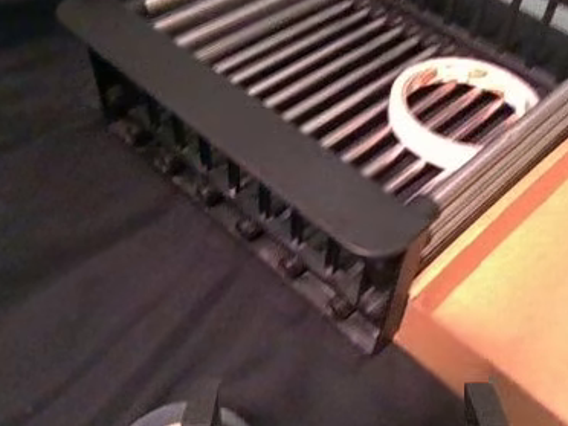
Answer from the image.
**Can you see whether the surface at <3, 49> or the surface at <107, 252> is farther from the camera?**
Seen from the camera, of the surface at <3, 49> and the surface at <107, 252> the further one is the surface at <3, 49>.

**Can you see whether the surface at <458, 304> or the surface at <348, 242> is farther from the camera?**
Seen from the camera, of the surface at <458, 304> and the surface at <348, 242> the further one is the surface at <458, 304>.

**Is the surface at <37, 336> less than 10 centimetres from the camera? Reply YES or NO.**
NO.

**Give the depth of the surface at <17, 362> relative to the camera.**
From the lens, the surface at <17, 362> is about 26.9 centimetres away.

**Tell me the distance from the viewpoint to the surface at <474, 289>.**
Measured from the camera, the surface at <474, 289> is 29.4 centimetres away.

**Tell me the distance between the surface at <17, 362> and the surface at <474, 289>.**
The real-world distance between the surface at <17, 362> and the surface at <474, 289> is approximately 21.5 centimetres.

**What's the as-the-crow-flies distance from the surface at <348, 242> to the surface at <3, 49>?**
In the real scene, the surface at <348, 242> and the surface at <3, 49> are separated by 33.6 centimetres, point to point.

